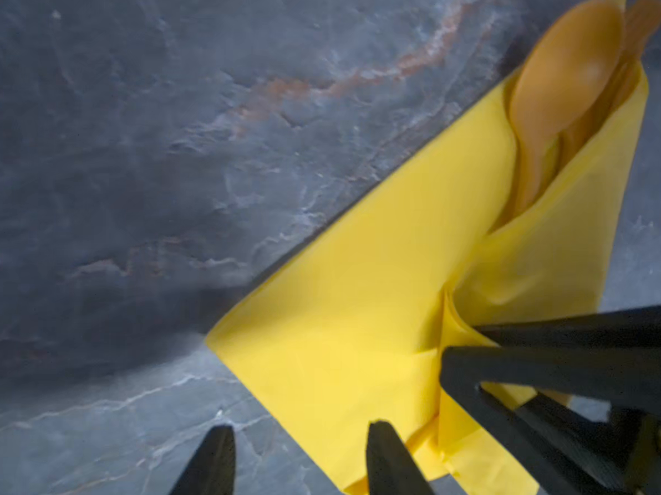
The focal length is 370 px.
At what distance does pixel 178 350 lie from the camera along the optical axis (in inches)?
4.46

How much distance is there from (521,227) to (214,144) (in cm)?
12.1

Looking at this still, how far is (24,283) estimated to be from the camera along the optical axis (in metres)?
0.088

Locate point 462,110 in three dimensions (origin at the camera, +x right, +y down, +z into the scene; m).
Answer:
(0.046, -0.046, 0.137)

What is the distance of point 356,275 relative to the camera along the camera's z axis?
134mm

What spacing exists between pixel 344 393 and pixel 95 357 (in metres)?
0.088

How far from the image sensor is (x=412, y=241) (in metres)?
0.142

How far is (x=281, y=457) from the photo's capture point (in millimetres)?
146

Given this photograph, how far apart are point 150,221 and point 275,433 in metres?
0.088

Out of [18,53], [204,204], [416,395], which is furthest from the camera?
[416,395]

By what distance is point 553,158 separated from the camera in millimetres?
159

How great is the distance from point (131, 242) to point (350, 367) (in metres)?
0.088

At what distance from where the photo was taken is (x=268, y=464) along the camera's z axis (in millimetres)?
144

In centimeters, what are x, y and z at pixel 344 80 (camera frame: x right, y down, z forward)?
(0.4, -4.8, 11.3)

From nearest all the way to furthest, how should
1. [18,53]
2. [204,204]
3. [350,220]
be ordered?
[18,53]
[204,204]
[350,220]

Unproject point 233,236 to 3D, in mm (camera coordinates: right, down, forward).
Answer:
(-29, -3, 111)

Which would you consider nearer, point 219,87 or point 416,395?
point 219,87

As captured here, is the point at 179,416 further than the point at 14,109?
Yes

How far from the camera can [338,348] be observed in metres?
0.139

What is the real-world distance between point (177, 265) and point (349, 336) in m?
0.066

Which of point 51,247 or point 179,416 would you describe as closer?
point 51,247

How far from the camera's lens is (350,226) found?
128 millimetres

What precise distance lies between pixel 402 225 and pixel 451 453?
0.101 meters
